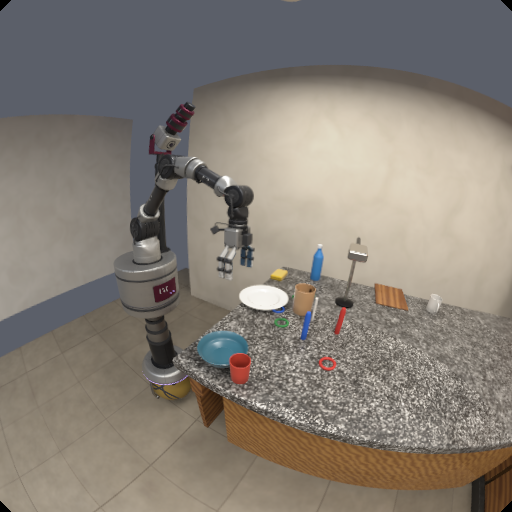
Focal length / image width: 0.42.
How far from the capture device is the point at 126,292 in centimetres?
87.9

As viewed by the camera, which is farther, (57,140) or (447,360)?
(57,140)

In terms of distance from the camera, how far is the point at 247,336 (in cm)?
83.2

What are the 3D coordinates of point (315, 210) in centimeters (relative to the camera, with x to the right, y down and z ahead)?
(51.0, -39.0, 175.3)

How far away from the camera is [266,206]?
6.420 feet

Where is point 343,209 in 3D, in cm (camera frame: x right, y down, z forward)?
(72.4, -38.5, 163.7)

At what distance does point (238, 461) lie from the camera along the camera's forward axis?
0.882 meters

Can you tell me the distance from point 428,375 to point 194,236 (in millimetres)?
2509

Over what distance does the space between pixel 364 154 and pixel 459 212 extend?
946 mm

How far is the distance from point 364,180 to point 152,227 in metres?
1.545

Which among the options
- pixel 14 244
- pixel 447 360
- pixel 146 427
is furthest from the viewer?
pixel 14 244

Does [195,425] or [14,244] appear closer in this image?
[195,425]

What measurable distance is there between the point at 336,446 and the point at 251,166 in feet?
6.977

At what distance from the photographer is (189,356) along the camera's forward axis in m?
0.693

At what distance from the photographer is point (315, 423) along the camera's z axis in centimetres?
45.8

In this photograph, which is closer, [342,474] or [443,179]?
[342,474]

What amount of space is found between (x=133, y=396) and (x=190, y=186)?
7.264 ft

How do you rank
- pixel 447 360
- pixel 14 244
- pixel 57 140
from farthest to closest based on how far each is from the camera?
1. pixel 57 140
2. pixel 14 244
3. pixel 447 360

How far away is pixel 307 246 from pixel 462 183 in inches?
60.07

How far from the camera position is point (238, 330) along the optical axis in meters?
0.865

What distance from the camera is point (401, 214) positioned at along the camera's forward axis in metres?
1.411

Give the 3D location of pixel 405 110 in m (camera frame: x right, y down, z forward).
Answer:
(1.197, -1.165, 1.125)

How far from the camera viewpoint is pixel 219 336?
0.776 m
